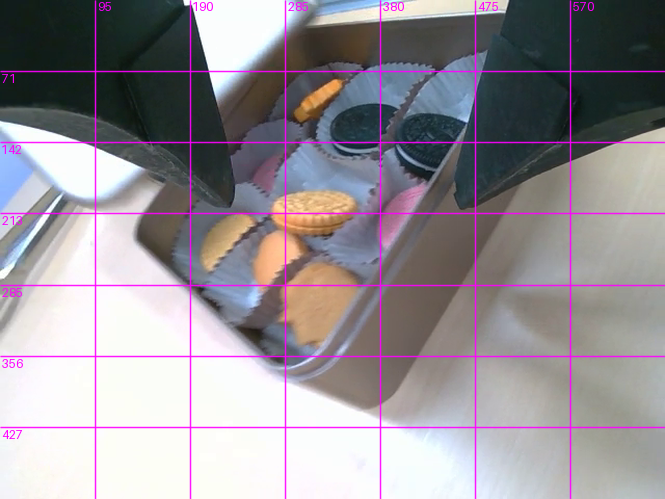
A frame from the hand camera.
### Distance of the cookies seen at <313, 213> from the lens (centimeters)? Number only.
22

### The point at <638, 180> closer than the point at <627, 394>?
no

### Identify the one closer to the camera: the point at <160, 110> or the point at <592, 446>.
point at <160, 110>

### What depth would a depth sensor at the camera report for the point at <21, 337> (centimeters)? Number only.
41

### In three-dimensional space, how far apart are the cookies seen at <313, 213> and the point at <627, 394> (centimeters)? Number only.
15

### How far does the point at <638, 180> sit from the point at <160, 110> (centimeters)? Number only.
18

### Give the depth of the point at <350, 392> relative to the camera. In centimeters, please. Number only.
17

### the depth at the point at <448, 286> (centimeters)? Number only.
18

